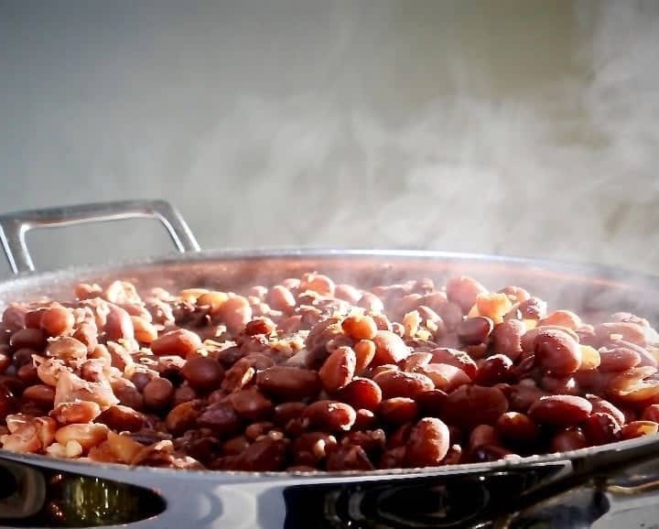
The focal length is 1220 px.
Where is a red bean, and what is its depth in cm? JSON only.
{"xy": [289, 382], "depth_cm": 28.8}
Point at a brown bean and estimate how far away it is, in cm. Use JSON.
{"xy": [560, 410], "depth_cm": 27.1}
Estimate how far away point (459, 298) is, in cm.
36.6
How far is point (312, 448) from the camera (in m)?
0.26
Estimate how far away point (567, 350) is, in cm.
29.2
